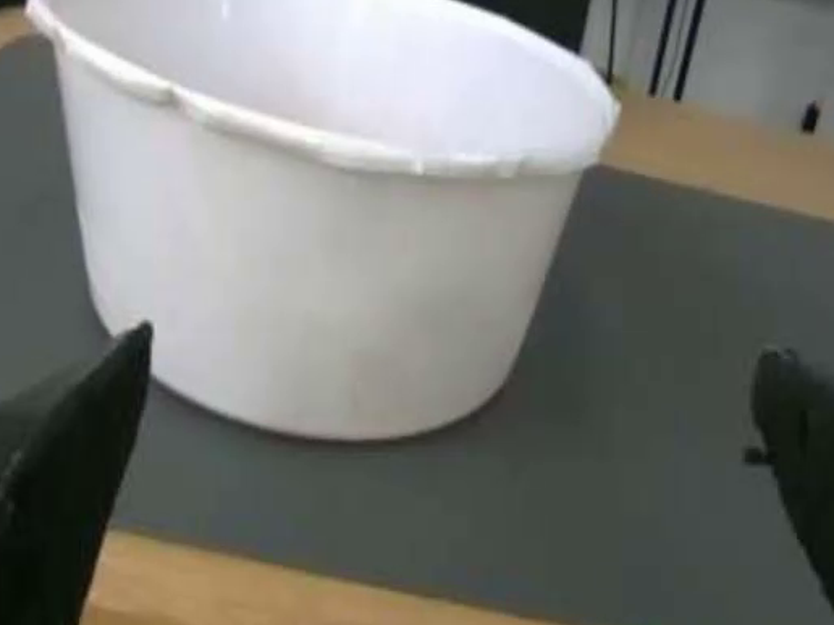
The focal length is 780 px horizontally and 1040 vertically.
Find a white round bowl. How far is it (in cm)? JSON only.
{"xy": [317, 186], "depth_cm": 23.1}
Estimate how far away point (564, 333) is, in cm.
38.4
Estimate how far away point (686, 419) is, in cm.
34.9
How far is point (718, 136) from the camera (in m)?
0.75
